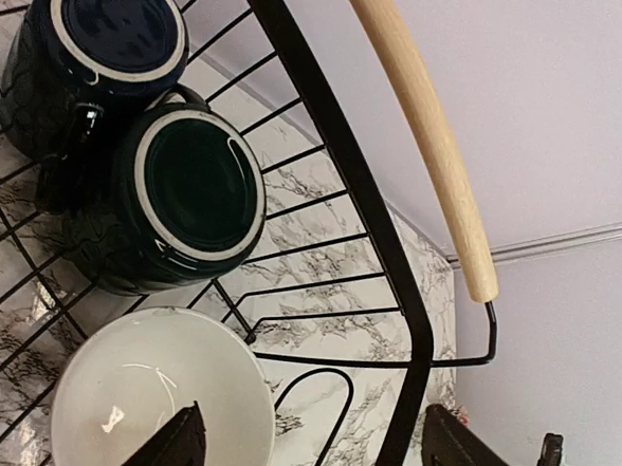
Please give the three-axis offset from the jaws to the teal mug seen at x=169, y=215. 5.6 cm to the left, 4.0 cm up, 6.4 cm forward
